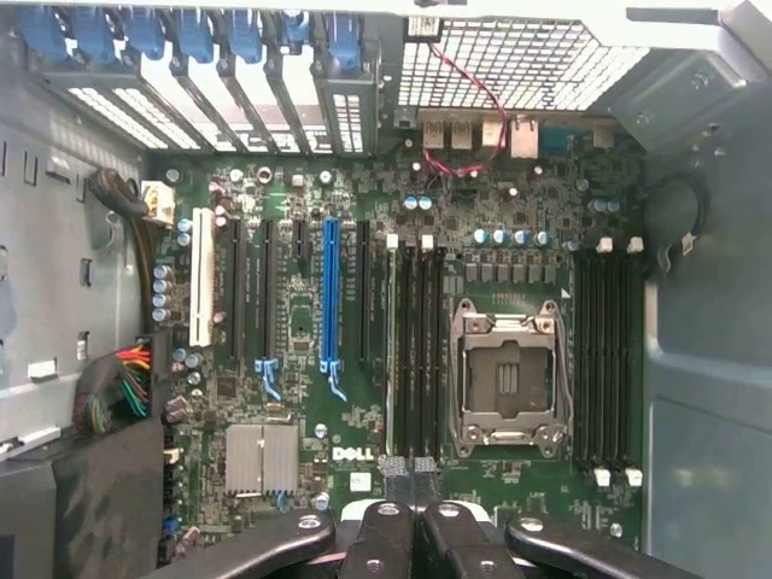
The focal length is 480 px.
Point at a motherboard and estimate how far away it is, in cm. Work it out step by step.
Pixel: (379, 316)
Edge pixels: (174, 341), (639, 341)
Size in the image = 639 - 174 = 465 px
Real size ~ 30.5 cm
Distance from the camera = focal length * real size / size in the image = 480 * 30.5 / 465 = 31.5 cm
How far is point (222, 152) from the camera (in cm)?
30.7
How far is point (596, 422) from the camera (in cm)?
30.9
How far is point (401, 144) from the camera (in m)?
0.313
